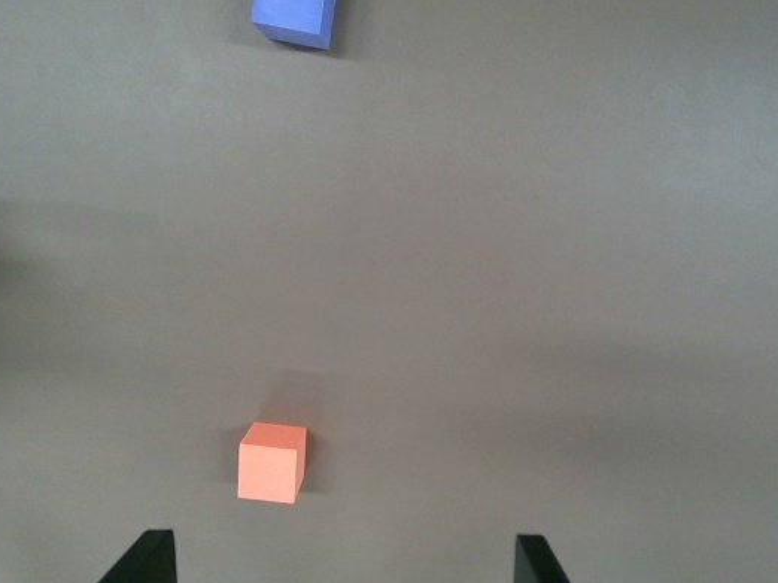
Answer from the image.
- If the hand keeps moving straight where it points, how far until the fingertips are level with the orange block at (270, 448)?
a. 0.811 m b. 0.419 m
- b. 0.419 m
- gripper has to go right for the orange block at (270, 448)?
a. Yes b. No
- b. No
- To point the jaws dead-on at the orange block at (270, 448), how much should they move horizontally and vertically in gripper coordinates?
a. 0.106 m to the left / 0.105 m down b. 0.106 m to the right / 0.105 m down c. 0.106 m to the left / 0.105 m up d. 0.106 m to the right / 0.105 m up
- a. 0.106 m to the left / 0.105 m down
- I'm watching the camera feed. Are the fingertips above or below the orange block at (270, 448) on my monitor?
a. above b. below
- b. below
